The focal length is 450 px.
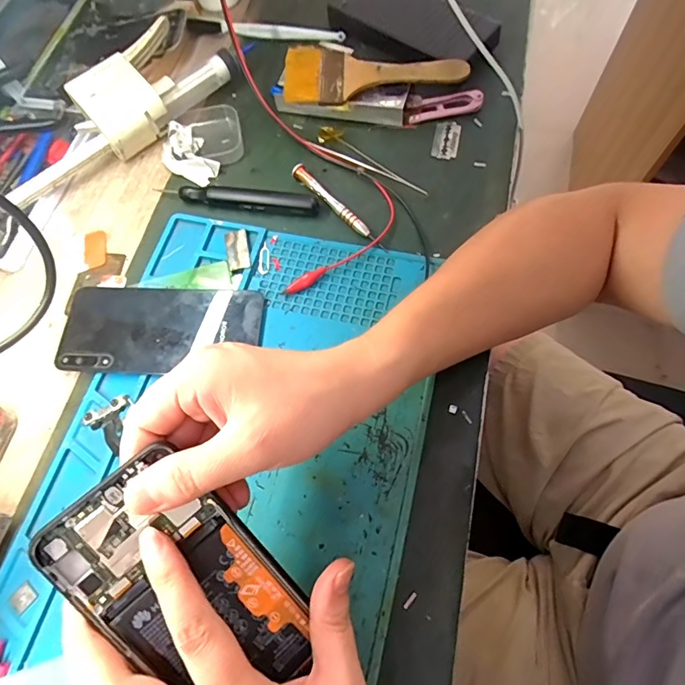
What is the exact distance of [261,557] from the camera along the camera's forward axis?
226 millimetres

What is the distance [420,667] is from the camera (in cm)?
25.9

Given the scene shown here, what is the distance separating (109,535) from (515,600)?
437 mm

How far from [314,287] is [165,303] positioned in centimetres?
12.0

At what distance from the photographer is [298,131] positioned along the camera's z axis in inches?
17.04

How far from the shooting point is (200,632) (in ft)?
0.629

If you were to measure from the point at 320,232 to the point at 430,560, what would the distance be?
0.869ft

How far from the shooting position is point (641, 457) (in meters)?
0.494

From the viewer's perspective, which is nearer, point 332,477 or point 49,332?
point 332,477

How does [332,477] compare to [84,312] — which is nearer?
[332,477]

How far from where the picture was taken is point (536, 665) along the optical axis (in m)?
0.420

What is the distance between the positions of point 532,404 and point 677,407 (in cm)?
28.1

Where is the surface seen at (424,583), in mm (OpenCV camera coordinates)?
(51, 149, 275)

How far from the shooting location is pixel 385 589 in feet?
0.898

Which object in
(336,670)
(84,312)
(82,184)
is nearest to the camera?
(336,670)

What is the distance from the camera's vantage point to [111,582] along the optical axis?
0.675 feet

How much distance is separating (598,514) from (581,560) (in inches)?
2.06

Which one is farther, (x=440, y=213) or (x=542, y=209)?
(x=440, y=213)

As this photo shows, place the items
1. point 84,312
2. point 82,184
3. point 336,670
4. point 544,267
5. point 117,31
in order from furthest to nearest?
point 117,31 → point 82,184 → point 84,312 → point 544,267 → point 336,670

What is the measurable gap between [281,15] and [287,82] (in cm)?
20.5

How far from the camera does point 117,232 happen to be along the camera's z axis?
0.403 meters

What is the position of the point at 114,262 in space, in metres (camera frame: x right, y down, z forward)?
(-0.198, -0.069, 0.388)

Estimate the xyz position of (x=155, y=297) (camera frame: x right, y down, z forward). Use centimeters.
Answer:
(-15.1, -3.6, 36.2)
